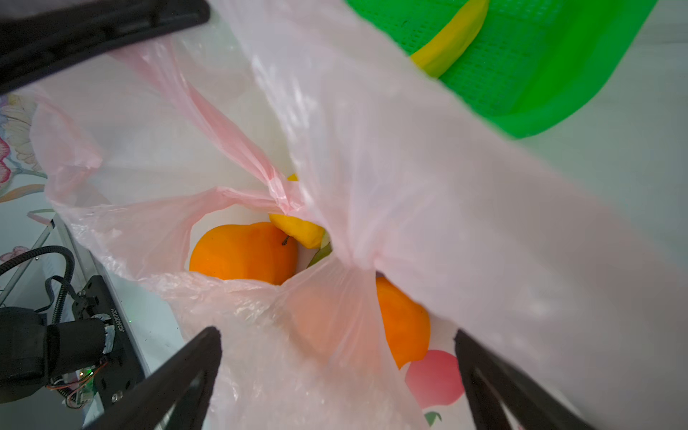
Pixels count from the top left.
Camera distance of the spot at <429, 29>? Round it. Write numbers in words.
Twenty-nine centimetres

So how far away from us is the spot at <89, 362> in this picture? Round it. Write numbers in words.
Thirty-four centimetres

Can you estimate how far the spot at <610, 133> is from the spot at <89, 362>? Round it. Write numbers in words.
Sixty-six centimetres

What depth would a depth sensor at the camera report for the spot at <440, 373>? Round it. Write numbers in words.
Twenty-two centimetres

Check whether the distance from the camera to the spot at <610, 133> exceeds 8.8 centimetres. (yes/no)
Yes

